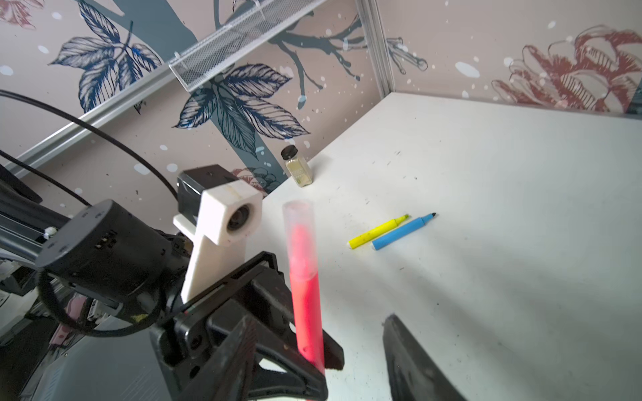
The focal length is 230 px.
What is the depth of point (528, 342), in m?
0.249
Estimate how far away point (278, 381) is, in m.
0.145
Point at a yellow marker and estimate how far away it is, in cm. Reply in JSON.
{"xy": [389, 226], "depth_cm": 41.2}
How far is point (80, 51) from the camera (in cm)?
44.1
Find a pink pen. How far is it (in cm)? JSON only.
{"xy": [306, 291], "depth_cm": 11.7}
